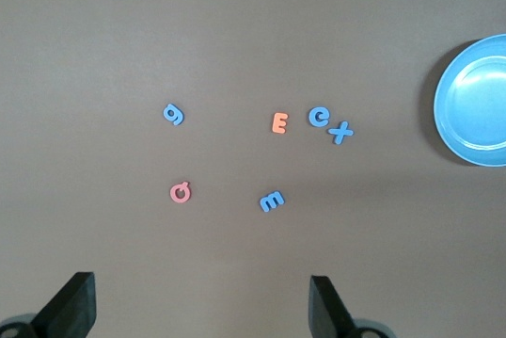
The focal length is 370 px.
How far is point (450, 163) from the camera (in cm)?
59.0
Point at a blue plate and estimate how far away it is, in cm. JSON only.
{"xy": [479, 102], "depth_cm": 56.6}
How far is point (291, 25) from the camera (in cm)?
56.9
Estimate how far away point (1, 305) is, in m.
0.68
